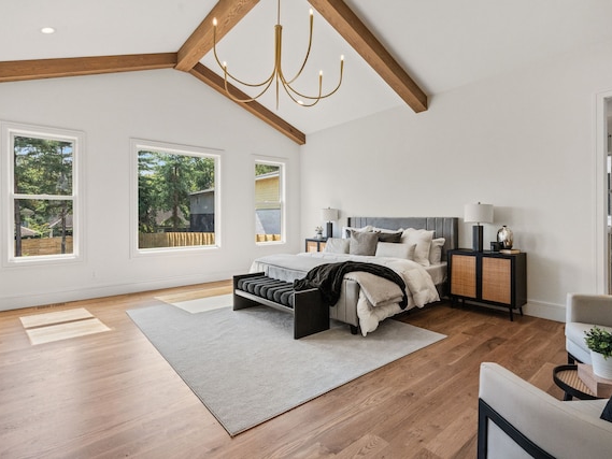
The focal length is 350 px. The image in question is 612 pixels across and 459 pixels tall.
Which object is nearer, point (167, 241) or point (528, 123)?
point (528, 123)

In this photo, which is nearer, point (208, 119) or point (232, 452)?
point (232, 452)

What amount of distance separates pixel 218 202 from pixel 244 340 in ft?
11.8

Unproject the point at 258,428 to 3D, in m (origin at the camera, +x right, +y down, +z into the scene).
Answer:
(-0.27, 1.15, 2.02)

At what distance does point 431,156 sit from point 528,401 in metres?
4.59

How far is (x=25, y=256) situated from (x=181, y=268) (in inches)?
83.4

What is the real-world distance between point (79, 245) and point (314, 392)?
4.31 meters

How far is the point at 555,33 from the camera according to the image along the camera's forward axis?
3693 mm

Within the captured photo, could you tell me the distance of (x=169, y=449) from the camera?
71.9 inches

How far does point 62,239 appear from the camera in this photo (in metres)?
4.99

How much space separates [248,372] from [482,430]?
1.81 metres

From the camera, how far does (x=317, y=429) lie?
2006 mm

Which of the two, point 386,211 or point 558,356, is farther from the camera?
point 386,211

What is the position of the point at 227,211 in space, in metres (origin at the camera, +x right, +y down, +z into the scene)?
(-1.47, -0.34, 6.56)

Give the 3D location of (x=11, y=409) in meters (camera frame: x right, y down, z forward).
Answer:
(-1.85, 1.13, 2.20)

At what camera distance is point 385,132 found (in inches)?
231

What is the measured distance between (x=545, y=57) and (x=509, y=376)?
4296 mm

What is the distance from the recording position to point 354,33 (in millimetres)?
4167

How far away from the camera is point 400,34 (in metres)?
4.26

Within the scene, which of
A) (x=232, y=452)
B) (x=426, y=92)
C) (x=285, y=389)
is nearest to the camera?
(x=232, y=452)

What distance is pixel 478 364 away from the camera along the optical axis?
2.84 m

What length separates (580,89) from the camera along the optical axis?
3.84 meters

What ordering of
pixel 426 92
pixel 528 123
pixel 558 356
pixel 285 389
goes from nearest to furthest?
pixel 285 389
pixel 558 356
pixel 528 123
pixel 426 92
